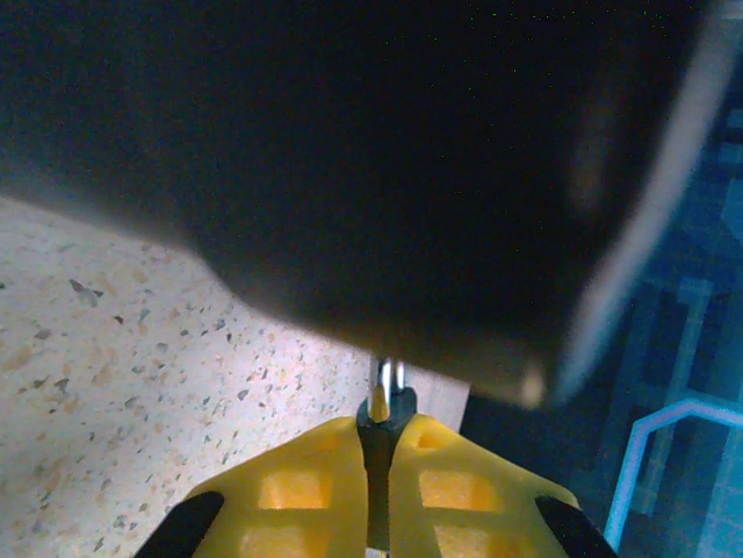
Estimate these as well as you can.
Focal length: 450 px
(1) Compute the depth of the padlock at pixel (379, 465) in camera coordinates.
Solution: Around 8 cm.
